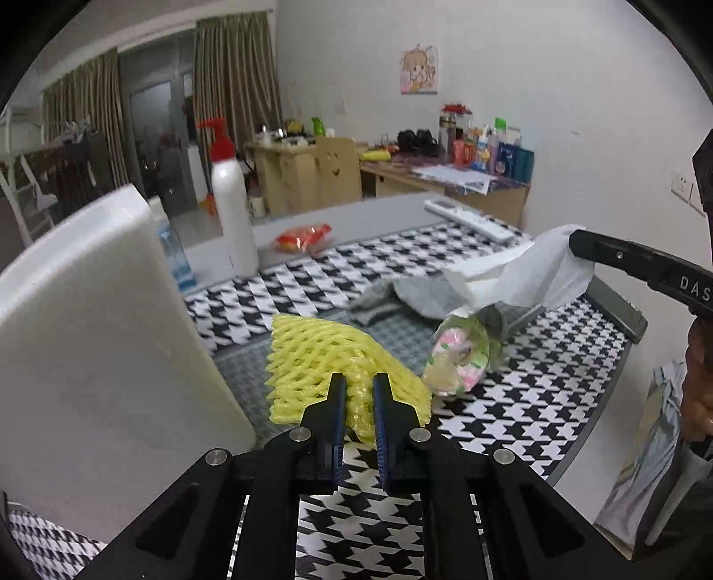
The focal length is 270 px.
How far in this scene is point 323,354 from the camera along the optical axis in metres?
0.136

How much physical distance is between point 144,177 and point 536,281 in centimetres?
410.6

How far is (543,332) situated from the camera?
244mm

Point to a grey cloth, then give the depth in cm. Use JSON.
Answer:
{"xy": [401, 299], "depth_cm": 25.7}

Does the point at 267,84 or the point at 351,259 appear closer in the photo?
the point at 351,259

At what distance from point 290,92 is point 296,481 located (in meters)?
3.583

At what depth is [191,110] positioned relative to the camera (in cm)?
229.8

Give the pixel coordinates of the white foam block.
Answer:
(98,321)

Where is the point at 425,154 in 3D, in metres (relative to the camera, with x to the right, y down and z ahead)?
(0.317, -0.749, 1.135)

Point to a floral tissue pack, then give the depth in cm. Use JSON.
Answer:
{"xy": [459, 357], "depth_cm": 17.3}

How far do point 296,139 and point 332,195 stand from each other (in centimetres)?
77.8

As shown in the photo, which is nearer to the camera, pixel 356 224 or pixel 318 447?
pixel 318 447

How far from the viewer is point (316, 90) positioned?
196.3 centimetres

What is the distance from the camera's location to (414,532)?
0.120 meters

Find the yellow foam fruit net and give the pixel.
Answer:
[321, 362]

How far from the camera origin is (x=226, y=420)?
130mm

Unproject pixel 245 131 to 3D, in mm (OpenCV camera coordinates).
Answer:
(-1456, -2302, 2766)

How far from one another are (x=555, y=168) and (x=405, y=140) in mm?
721

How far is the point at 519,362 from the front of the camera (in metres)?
0.217

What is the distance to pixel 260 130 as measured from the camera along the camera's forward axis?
276.5 centimetres

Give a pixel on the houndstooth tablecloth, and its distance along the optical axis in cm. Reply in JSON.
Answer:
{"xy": [513, 402], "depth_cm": 18.6}

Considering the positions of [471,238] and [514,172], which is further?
[514,172]
